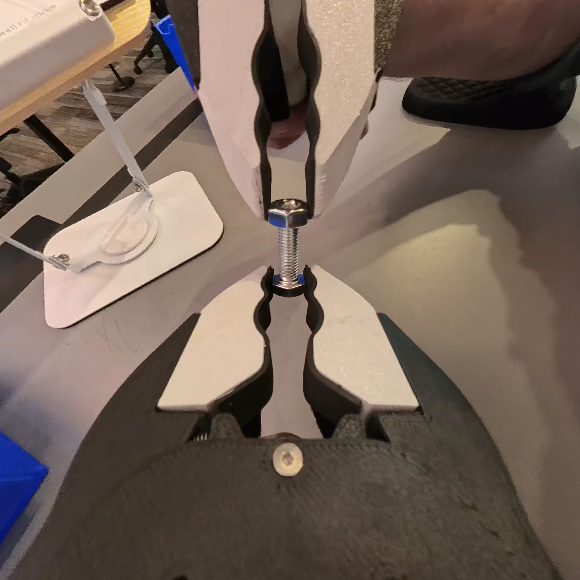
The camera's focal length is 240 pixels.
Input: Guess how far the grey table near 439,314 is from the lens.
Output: 207mm
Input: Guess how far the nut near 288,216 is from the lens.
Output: 99mm
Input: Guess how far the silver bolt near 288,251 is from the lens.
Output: 111mm
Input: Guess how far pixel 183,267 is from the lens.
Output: 281mm
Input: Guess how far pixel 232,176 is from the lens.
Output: 103mm
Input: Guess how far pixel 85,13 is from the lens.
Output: 173mm
